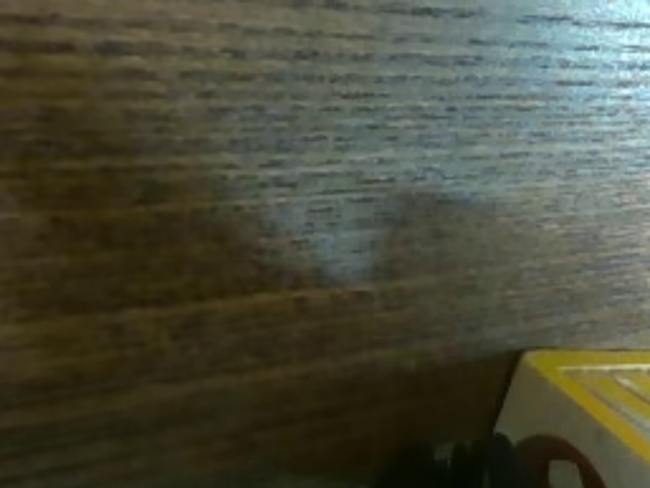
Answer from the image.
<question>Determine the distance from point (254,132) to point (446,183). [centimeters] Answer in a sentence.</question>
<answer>My estimate is 2.2cm.</answer>
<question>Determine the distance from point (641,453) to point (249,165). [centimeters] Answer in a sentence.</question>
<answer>My estimate is 5.0cm.</answer>
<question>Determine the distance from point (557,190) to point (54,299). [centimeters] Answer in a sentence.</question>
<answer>My estimate is 5.4cm.</answer>
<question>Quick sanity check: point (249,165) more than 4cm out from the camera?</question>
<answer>Yes.</answer>
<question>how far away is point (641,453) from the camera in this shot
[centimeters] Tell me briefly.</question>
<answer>8.3cm, roughly.</answer>
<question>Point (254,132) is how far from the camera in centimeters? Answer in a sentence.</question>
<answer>The depth is 7.6cm.</answer>
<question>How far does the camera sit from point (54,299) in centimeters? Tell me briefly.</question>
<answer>Depth: 7.6cm.</answer>
